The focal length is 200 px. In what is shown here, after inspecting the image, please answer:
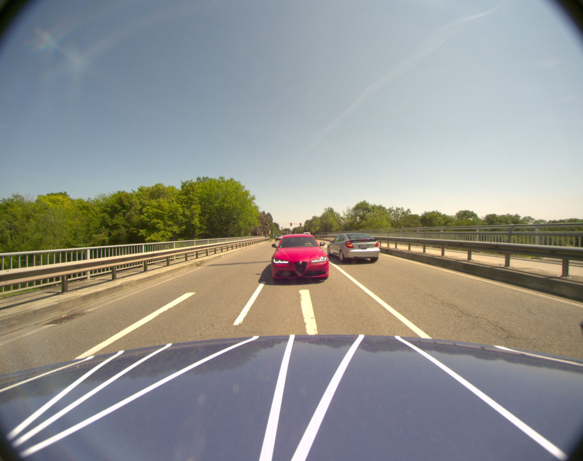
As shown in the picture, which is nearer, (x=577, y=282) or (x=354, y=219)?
(x=577, y=282)

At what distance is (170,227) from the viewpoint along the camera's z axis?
34.3m

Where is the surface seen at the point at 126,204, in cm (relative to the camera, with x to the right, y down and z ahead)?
(-2750, -466, 3399)

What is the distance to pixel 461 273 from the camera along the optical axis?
7000 millimetres

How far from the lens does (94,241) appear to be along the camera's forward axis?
31.0 meters

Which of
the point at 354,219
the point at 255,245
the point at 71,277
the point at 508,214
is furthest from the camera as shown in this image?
the point at 508,214

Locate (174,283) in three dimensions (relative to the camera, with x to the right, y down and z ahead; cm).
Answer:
(-418, 180, 727)

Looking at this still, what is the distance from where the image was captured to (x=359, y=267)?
28.7 ft

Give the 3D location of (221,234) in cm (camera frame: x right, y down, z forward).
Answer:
(-1541, 30, 4418)

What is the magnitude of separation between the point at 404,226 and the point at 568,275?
202 ft

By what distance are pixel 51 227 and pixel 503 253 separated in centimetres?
4949

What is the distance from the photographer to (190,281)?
746cm

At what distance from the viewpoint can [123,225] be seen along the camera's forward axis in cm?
3247

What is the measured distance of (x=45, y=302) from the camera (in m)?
4.74

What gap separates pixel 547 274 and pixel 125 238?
4254cm

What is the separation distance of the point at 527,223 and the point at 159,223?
106 m

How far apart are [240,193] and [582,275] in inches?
1756

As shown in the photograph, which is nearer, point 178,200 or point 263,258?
point 263,258

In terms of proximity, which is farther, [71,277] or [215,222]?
[215,222]

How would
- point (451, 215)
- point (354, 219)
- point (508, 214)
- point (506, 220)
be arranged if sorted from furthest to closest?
1. point (508, 214)
2. point (506, 220)
3. point (451, 215)
4. point (354, 219)

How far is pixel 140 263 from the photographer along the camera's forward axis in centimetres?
698

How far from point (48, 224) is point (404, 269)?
48.1m

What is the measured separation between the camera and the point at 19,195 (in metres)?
54.1
